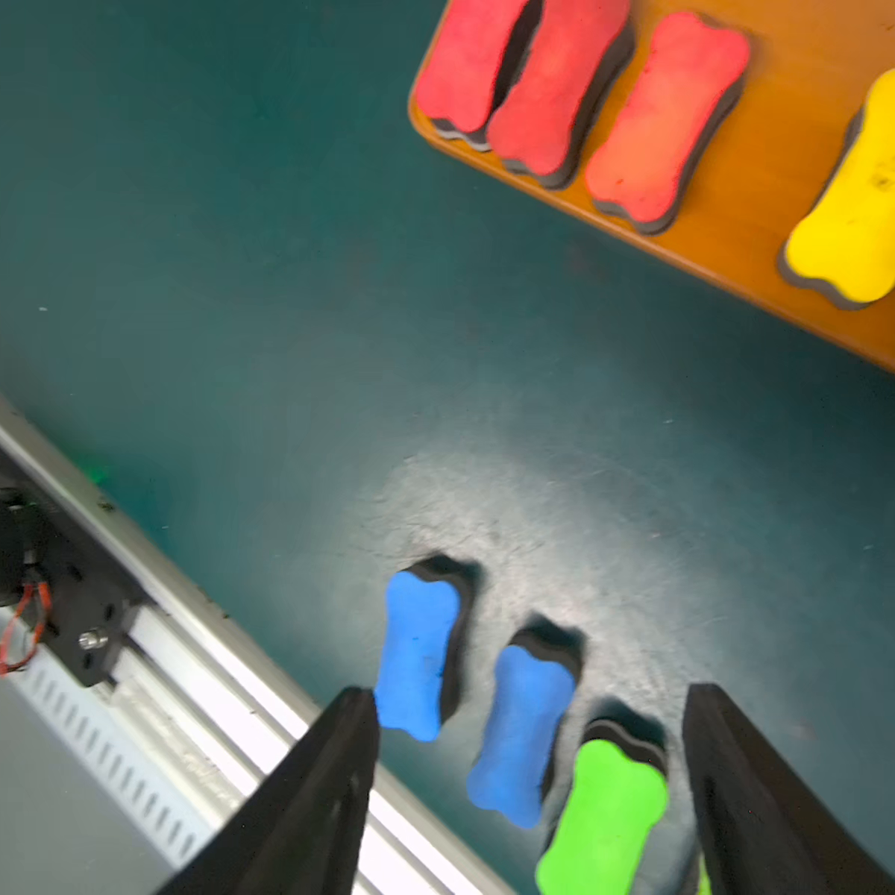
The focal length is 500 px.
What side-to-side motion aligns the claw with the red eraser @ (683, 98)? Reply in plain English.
2.3 inches to the right to line up with the red eraser @ (683, 98).
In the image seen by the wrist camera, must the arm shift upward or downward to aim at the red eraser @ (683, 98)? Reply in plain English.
Move the hand up.
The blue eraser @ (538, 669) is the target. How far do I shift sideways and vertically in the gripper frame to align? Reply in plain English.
The alignment correction needed for the blue eraser @ (538, 669) in gripper coordinates is 0.2 inches to the right and 3.6 inches down.
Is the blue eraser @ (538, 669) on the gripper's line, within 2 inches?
No.
